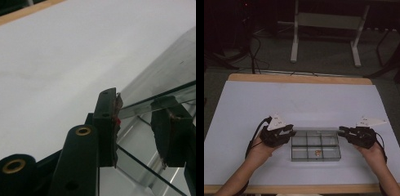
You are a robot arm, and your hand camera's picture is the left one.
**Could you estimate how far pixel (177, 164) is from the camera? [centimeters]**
~8.0 cm

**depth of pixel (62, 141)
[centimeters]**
~19.2 cm

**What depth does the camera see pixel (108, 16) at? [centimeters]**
~36.9 cm

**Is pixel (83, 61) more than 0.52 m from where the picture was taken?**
Nope

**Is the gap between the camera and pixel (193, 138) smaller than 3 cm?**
Nope

